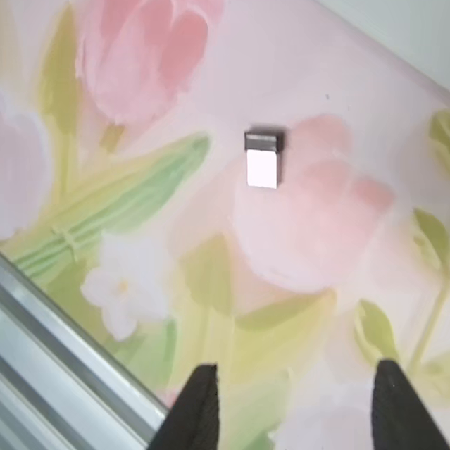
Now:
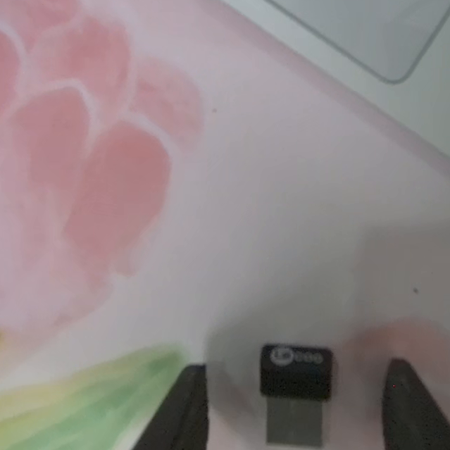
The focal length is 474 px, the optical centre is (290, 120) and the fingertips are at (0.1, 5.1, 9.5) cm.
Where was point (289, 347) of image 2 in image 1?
[261, 132]
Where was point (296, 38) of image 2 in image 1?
out of view
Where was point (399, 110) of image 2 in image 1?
out of view
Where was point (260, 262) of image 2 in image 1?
[248, 83]
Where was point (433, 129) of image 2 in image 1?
out of view
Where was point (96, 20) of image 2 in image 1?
out of view
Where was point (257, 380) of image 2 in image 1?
[243, 151]
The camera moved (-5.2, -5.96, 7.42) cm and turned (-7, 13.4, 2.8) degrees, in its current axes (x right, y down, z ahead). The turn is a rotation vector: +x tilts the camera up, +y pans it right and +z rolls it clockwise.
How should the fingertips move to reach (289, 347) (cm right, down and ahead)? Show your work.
Match in image 1: (261, 132)
Lens distortion: small
Corrected for the turn = (261, 132) rotated by (7, -13.4, -2.8) degrees = (145, 77)
Shift in y = 77 - 347 = -270 px
Pixels from centre = 77 - 120 = -43 px
Depth = (focal length * move down - pixels from centre * move ahead) / shift = (474 * (-5.96) - (-43) * 7.42) / (-270) = (-2825.04 - (-319.06)) / (-270) = -2505.98 / (-270) = 9.3 cm
Right of the camera: about 0.0 cm
Down from the camera: about 4.2 cm
From the fingertips = (right, down, depth) - fingertips = (0.0, 4.2, 9.3) - (0.1, 5.1, 9.5) = (-0.1, -0.9, -0.2) cm
Is that point where the fingertips would close? yes
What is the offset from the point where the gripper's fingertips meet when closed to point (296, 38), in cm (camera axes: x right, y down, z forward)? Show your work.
Match in image 1: out of view, so can't triangulate
Depth by eye: about 8.0 cm
Right of the camera = (x - centre x) * depth / focal length = (296 - 290) * 8.0 / 474 = 0.1 cm
Down from the camera = (y - centre y) * depth / focal length = (38 - 120) * 8.0 / 474 = -1.4 cm
From the fingertips = (right, down, depth) - fingertips = (0.1, -1.4, 8.0) - (0.1, 5.1, 9.5) = (0.0, -6.5, -1.5) cm
Is that point where the fingertips would close? no
